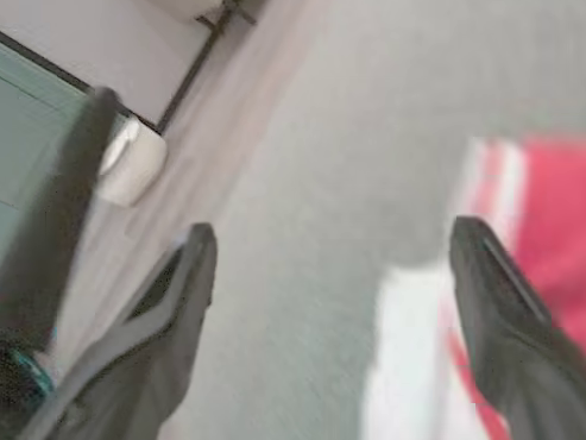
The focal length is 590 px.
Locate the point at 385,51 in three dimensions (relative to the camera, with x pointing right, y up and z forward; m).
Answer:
(0.055, 0.100, 0.343)

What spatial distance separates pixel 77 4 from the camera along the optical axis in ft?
7.154

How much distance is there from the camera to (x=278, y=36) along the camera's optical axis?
1776 millimetres

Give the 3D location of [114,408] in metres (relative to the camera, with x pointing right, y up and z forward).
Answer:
(-0.023, -0.024, 0.077)

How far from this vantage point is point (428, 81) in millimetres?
286

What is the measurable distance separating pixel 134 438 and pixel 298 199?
280 mm

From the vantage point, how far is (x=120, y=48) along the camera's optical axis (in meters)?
2.284

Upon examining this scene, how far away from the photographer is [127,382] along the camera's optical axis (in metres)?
0.080

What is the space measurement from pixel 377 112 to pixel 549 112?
0.394 feet

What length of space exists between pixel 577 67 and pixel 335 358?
0.154 metres

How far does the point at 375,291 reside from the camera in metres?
0.253

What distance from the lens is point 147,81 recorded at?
236.0cm

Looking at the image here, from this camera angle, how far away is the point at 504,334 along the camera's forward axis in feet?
0.263

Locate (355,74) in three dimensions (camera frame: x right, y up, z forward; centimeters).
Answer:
(4.0, 9.2, 36.5)

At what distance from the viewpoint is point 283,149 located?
41.1 cm

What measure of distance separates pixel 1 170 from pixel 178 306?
2.732 m

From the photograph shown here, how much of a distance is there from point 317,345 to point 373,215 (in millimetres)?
66
